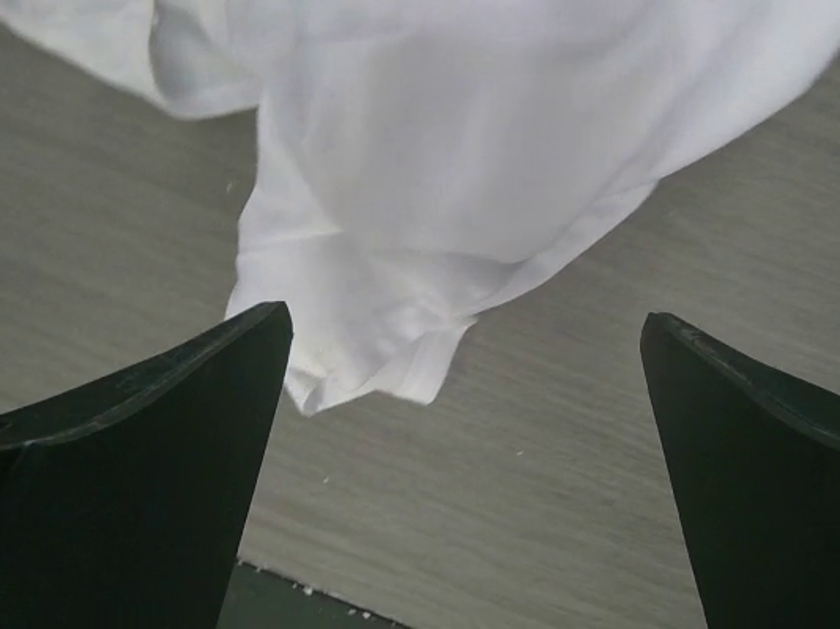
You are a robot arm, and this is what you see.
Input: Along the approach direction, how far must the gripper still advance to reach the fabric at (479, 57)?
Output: Close to 4.1 inches.
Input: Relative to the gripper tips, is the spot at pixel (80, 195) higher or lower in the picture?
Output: In the picture, the spot at pixel (80, 195) appears higher than the gripper tips.
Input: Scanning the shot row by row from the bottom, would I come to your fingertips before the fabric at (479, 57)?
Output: Yes.
